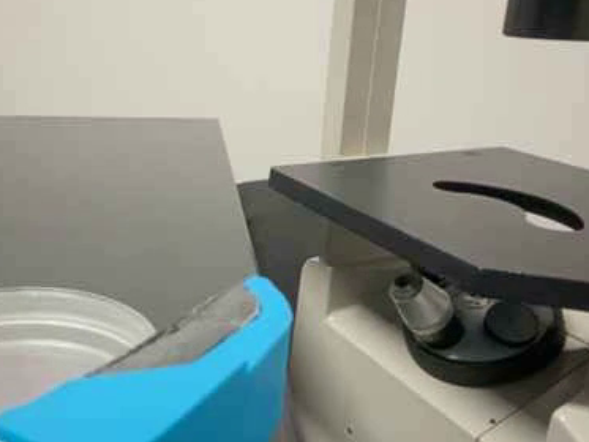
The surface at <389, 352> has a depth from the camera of 380 millimetres.
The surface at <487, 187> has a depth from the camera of 382 millimetres.
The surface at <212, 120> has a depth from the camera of 662 millimetres.
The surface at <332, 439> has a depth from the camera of 420 millimetres.
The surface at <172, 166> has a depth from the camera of 485 millimetres.
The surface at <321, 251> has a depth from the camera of 420 millimetres.
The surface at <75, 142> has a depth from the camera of 543 millimetres.
